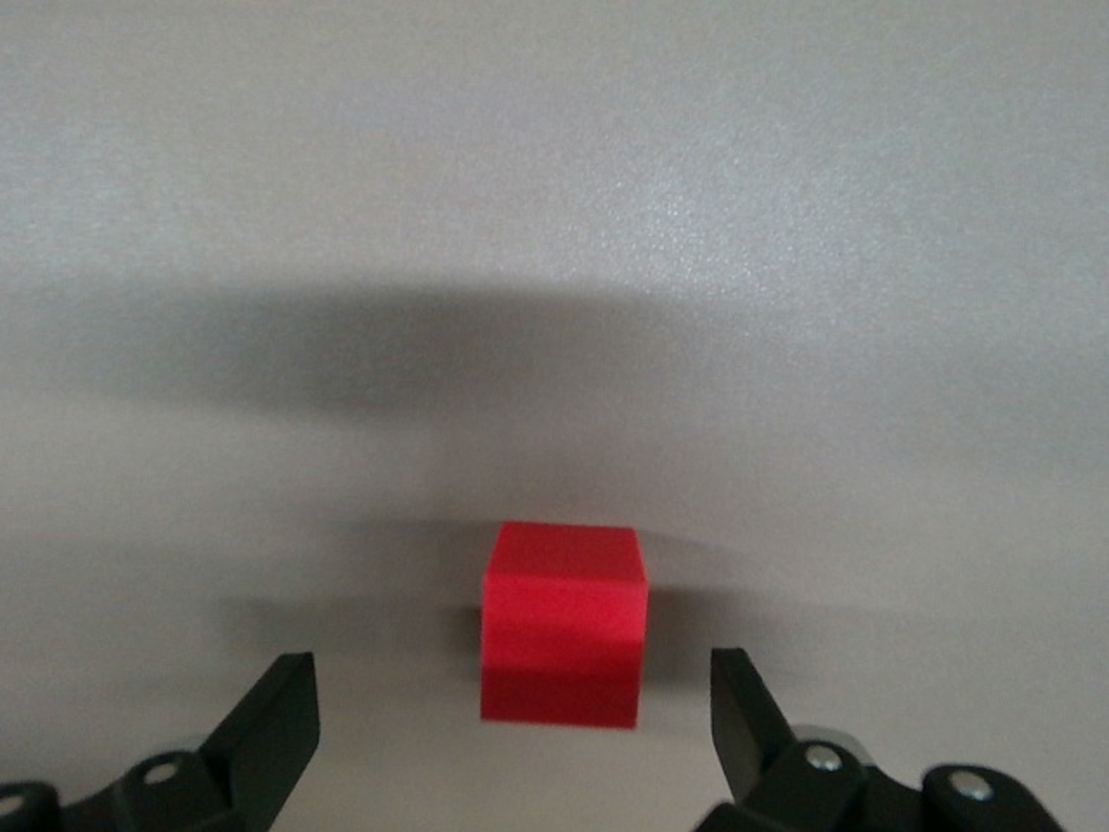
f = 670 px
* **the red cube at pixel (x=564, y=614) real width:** 3 cm
